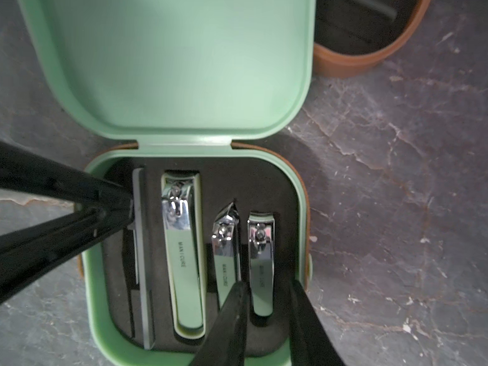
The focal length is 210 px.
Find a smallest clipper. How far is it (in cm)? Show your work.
Location: (259, 244)
Edge pixels: (261, 213), (261, 316)
Size in pixels = 316 - 213 = 103 px
Physical size ≈ 5.2 cm
Depth = focal length * physical size / size in pixels = 210 * 5.2 / 103 = 10.6 cm
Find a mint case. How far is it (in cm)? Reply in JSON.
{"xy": [92, 289], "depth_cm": 11.0}
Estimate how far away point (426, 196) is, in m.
0.111
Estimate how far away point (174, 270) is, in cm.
10.8
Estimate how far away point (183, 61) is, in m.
0.086
